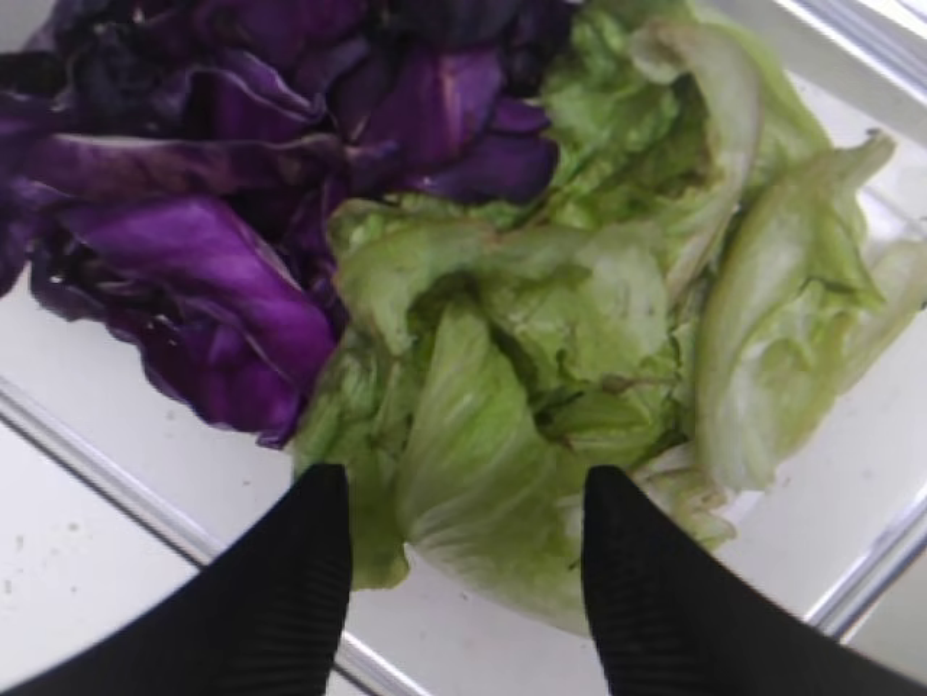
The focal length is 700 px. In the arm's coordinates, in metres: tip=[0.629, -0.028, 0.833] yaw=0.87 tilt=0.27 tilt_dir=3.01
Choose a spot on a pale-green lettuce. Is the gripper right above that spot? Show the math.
Pale-green lettuce: at (493, 437)
Going straight down, the gripper lands at: (469, 514)
Offset right in the picture ≈ 0.004 m
Offset up in the picture ≈ 0.014 m
Picture right, in the arm's axes = (cos(yaw), sin(yaw)) = (cos(0.87), sin(0.87)) = (0.645, 0.764)
Picture up, in the arm's axes = (-sin(yaw), cos(yaw)) = (-0.764, 0.645)
Move = offset right × picture right + offset up × picture up = 0.004 × (0.645, 0.764) + 0.014 × (-0.764, 0.645) = (-0.008, 0.012) m
New position = tip + move = (0.629, -0.028) + (-0.008, 0.012) = (0.621, -0.016) m
Distance to move = √((-0.008)² + 0.012²) = 0.014 m
Lined up (within 0.02 m)? 0.014 < 0.02, so yes
